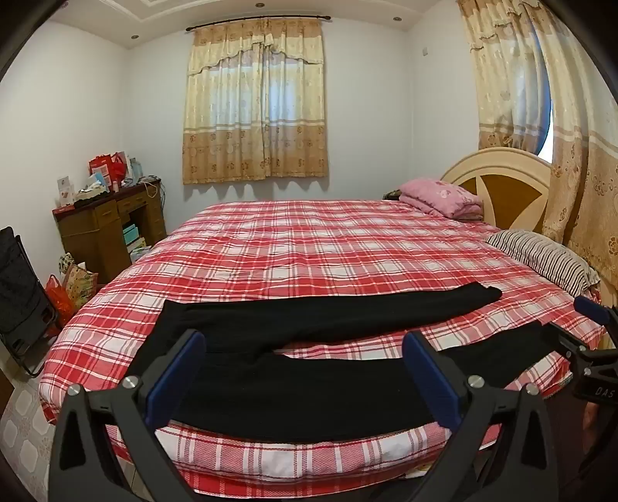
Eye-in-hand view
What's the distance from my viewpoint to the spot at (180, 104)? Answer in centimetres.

184.0

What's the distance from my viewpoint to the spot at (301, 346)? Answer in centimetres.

39.7

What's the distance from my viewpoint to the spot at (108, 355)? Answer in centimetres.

30.4

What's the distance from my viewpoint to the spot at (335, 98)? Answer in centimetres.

196.6

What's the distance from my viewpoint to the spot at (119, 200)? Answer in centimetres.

148.4

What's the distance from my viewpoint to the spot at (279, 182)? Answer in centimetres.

232.3

